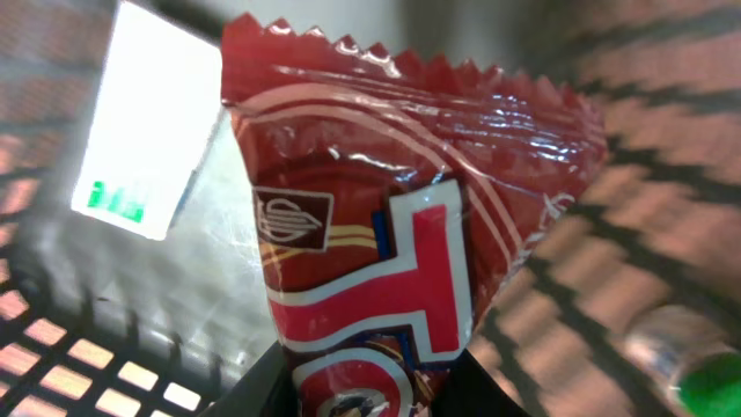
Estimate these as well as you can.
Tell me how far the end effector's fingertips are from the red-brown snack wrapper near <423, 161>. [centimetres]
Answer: 5.6 cm
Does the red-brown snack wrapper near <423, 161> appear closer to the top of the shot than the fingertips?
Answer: yes
